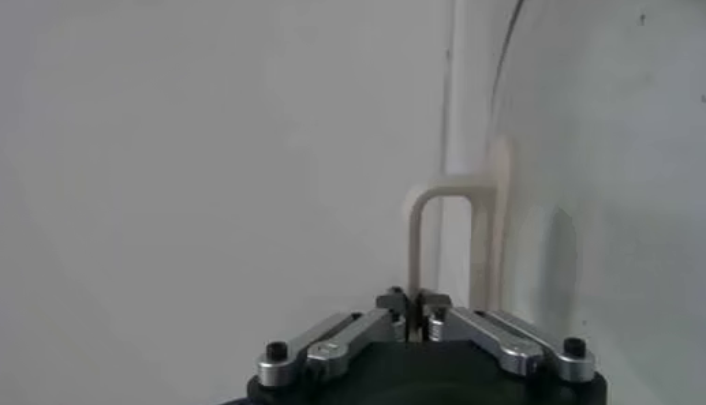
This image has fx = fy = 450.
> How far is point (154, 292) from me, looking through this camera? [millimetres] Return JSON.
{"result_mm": 651}
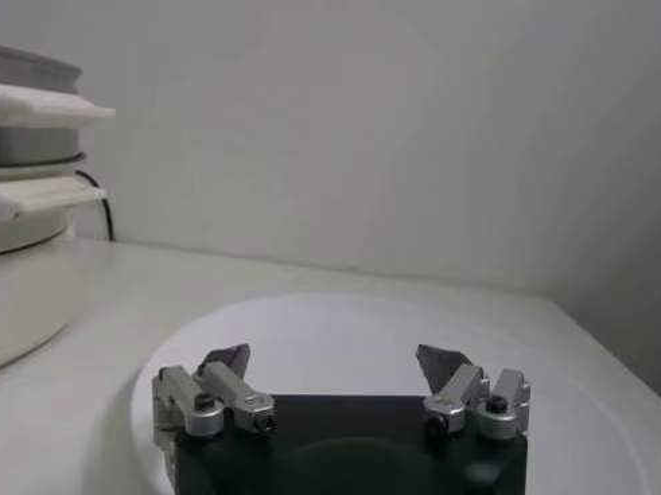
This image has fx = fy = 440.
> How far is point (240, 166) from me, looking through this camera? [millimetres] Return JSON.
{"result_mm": 603}
